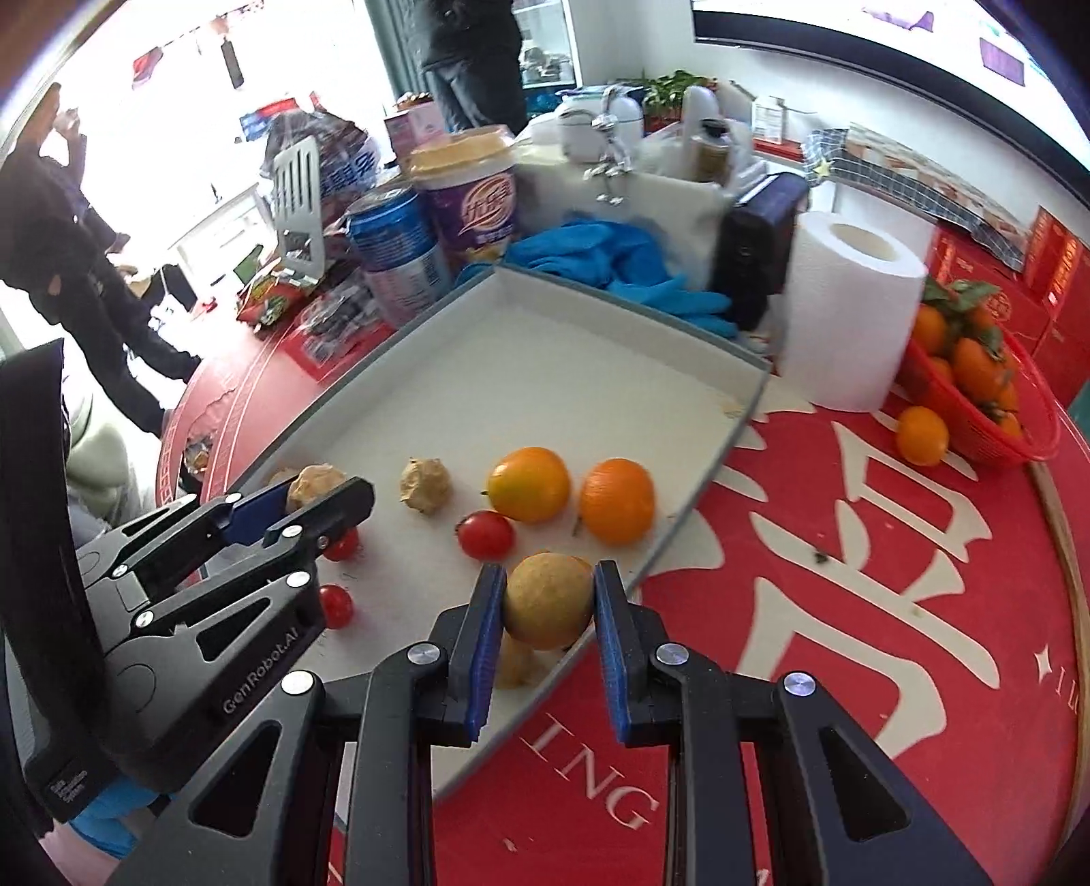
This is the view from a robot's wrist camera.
The red tomato @ (x=486, y=536) width? A rough figure will do.
24mm
Now determine: the small tan round fruit @ (x=550, y=589) or the orange @ (x=618, y=490), which is farther from the camera?
the orange
I'm about to grab the orange @ (x=618, y=490). How wide is it? A rough figure will do.
31mm
how far away is the lid @ (x=486, y=142) from the camera in this shot
A rough figure will do.
224mm
distance the orange @ (x=618, y=490) and the small tan round fruit @ (x=550, y=589)
A rough figure will do.
71mm
